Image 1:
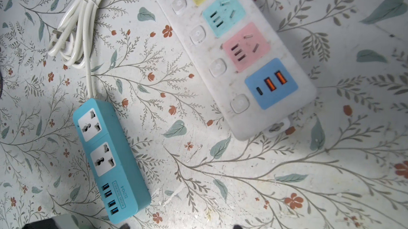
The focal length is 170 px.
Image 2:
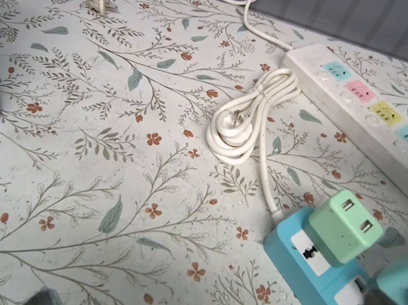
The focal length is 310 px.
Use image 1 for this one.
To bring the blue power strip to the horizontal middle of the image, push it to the right.
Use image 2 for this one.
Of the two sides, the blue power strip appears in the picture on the right.
